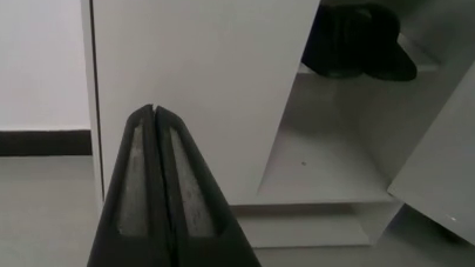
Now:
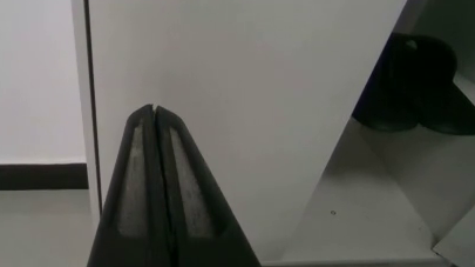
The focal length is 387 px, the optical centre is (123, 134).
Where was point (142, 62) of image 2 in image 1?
[135, 9]
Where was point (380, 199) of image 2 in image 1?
[345, 153]
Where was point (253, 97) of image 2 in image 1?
[223, 40]
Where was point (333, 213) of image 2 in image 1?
[304, 164]
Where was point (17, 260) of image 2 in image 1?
[26, 212]
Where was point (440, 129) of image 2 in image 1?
[381, 77]
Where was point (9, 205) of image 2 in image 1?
[19, 167]
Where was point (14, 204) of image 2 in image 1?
[23, 166]
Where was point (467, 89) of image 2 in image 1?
[408, 49]
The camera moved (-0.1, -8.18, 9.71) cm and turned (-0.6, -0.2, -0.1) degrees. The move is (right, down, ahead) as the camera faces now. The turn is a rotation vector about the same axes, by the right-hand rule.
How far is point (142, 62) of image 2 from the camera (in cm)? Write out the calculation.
In image 1: (135, 9)
Lens distortion: small
Corrected for the turn = (135, 9) rotated by (0.6, 0.2, 0.1) degrees = (137, 5)
Parallax in y = 5 - 62 = -57 px
Pixels from centre = 5 - 134 = -129 px
Depth = (focal length * move down - pixels from centre * move ahead) / parallax = (387 * (-8.18) - (-129) * 9.71) / (-57) = (-3165.66 - (-1252.59)) / (-57) = -1913.07 / (-57) = 33.6 cm
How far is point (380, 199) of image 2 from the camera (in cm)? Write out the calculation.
In image 1: (345, 153)
Lens distortion: small
Corrected for the turn = (345, 153) rotated by (0.6, 0.2, 0.1) degrees = (347, 149)
Parallax in y = 149 - 199 = -50 px
Pixels from centre = 149 - 134 = 15 px
Depth = (focal length * move down - pixels from centre * move ahead) / parallax = (387 * (-8.18) - 15 * 9.71) / (-50) = (-3165.66 - 145.65) / (-50) = -3311.31 / (-50) = 66.2 cm
